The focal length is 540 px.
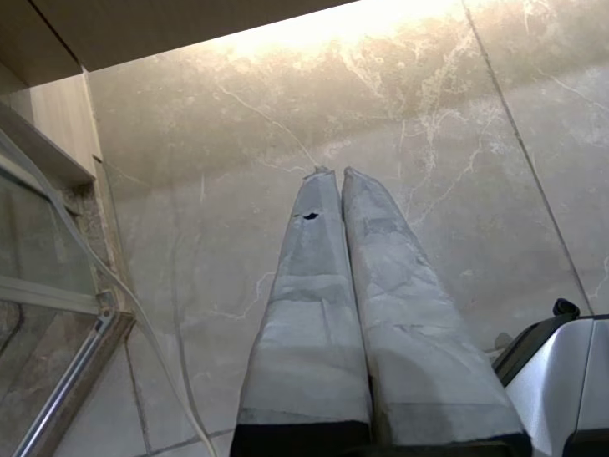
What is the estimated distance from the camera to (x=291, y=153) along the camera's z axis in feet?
2.477

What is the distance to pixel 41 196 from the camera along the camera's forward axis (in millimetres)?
581

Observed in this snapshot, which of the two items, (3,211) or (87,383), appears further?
(87,383)

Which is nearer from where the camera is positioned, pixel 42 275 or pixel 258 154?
pixel 42 275

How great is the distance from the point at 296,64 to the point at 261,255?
11.21 inches

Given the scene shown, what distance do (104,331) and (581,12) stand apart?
2.631 ft

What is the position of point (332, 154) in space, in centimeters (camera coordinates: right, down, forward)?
(3.9, -10.2, 75.5)

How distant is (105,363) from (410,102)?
53.6 cm

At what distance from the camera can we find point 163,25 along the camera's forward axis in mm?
510

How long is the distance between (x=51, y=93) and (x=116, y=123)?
0.168 metres

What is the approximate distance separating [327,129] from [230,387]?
37.0 cm

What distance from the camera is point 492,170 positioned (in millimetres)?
751

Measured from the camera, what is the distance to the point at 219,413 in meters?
0.671

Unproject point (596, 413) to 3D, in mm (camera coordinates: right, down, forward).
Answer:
(237, 150, 448)

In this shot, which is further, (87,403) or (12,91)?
(87,403)

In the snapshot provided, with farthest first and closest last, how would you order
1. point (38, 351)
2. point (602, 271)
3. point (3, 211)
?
point (602, 271) → point (38, 351) → point (3, 211)

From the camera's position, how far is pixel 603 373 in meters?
0.454

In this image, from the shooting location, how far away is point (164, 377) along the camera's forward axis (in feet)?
2.221

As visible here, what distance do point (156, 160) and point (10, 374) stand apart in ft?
1.058

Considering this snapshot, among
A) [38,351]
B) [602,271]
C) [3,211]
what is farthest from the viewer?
[602,271]

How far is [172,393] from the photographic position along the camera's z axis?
674 millimetres

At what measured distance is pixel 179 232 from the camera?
72.6 cm

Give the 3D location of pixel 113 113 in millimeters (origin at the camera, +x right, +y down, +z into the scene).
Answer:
(-273, -164, 766)
